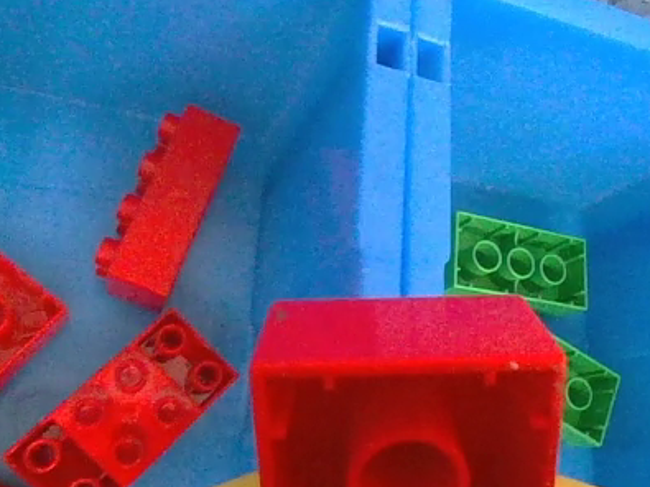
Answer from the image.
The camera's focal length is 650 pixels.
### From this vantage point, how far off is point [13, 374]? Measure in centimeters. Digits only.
20.5

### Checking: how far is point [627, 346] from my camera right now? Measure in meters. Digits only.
0.263

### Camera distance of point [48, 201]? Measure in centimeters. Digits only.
22.9

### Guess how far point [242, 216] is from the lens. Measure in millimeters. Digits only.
249

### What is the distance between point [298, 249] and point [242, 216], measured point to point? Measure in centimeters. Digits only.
6.2

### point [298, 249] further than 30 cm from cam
No.

